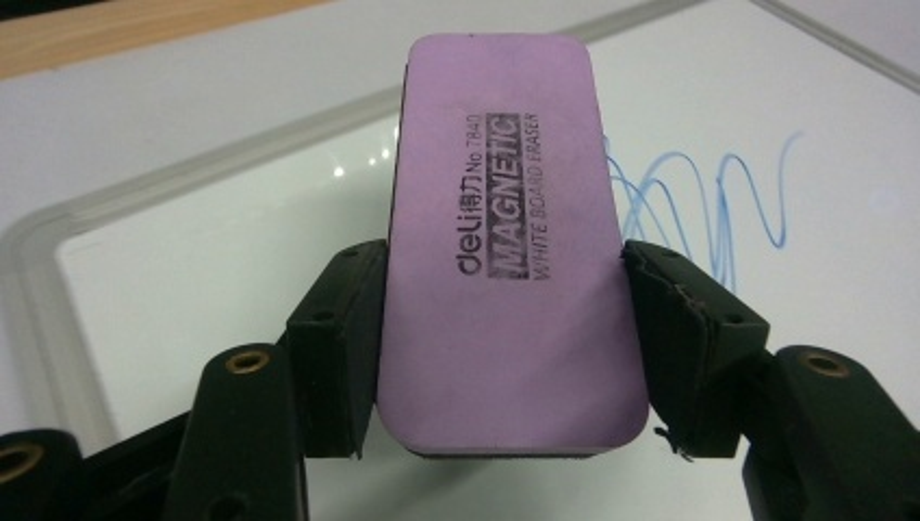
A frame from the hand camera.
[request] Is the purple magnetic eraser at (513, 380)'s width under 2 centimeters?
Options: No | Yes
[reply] No
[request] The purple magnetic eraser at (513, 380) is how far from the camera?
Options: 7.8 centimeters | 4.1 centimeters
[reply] 7.8 centimeters
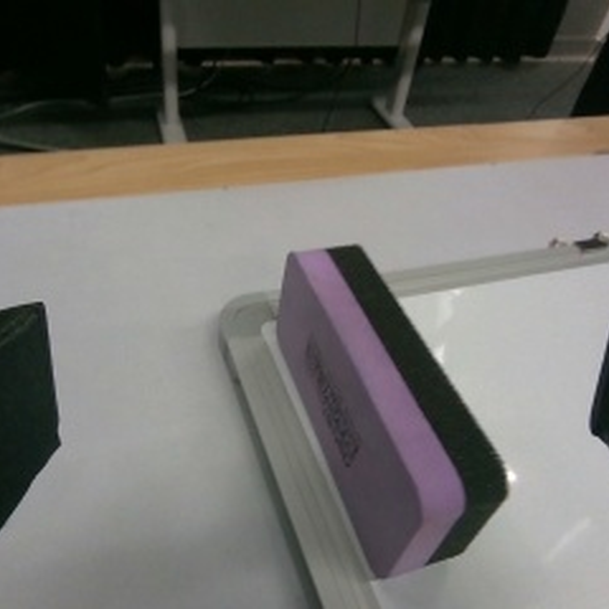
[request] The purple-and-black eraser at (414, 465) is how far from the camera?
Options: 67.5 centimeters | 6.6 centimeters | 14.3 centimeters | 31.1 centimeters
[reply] 14.3 centimeters
